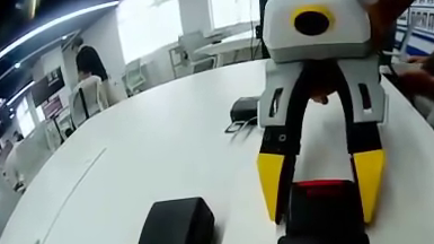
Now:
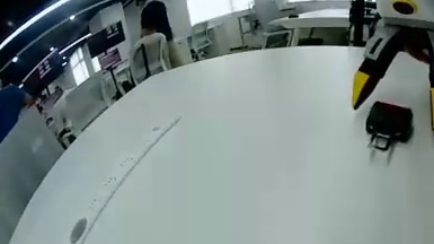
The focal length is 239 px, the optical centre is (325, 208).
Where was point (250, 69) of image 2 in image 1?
[163, 97]
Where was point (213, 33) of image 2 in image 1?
[146, 69]
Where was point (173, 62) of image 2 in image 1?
[110, 103]
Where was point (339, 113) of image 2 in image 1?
[217, 116]
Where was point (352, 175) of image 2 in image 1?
[211, 157]
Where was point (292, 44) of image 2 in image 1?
[214, 68]
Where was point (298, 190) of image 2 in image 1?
[171, 176]
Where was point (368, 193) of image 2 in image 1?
[219, 166]
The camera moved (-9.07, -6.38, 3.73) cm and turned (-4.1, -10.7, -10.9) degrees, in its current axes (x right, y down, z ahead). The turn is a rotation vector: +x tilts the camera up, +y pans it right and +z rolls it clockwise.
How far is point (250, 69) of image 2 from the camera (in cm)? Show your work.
In image 1: (163, 97)
Lens distortion: too large to triangulate
Estimated depth ≈ 46.7 cm
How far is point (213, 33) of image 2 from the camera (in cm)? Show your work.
In image 1: (146, 69)
Lens distortion: too large to triangulate
Estimated depth ≈ 305.6 cm
